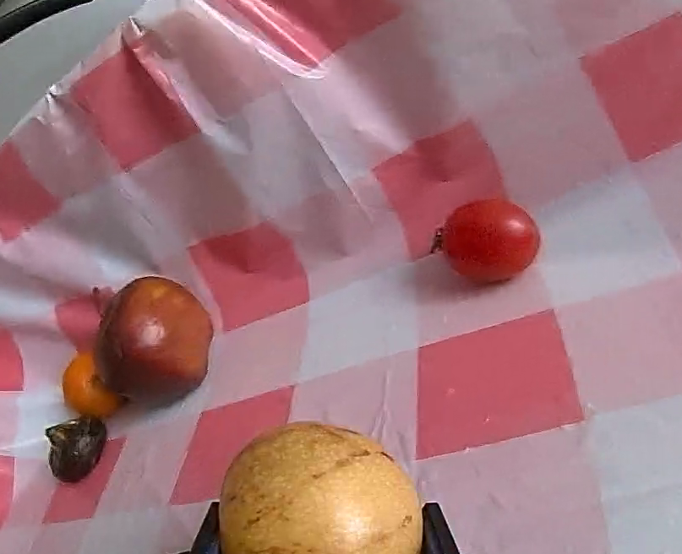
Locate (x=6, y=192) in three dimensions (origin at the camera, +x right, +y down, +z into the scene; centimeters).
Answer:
(-19.7, -6.1, 26.4)

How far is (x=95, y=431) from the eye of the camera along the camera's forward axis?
0.26 m

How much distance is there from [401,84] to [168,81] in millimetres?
102

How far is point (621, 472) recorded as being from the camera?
12.3 cm

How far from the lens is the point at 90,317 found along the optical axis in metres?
0.30

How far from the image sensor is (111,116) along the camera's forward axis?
0.23 metres

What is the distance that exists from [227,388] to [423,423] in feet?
0.38

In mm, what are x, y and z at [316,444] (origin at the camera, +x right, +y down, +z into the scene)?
(-5, 33, 99)

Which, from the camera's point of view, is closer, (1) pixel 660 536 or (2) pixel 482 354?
(1) pixel 660 536

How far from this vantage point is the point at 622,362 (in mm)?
153

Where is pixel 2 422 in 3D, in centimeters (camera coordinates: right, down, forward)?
(-23.7, 9.0, 29.7)

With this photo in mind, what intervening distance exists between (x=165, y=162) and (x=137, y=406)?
145 millimetres

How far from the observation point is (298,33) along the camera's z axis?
0.681 ft

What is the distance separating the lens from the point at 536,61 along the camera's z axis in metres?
0.20

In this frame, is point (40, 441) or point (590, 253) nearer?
point (590, 253)

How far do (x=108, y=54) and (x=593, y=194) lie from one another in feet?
0.74

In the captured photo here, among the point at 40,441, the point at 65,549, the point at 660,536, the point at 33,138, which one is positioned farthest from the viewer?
the point at 40,441

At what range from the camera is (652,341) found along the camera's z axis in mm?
153

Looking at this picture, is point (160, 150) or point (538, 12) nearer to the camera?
point (538, 12)

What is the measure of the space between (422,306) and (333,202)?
6.7 cm

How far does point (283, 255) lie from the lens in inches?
10.77

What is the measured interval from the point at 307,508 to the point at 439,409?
0.322 ft

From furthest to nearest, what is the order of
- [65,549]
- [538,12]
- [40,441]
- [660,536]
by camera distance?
[40,441] > [65,549] > [538,12] > [660,536]
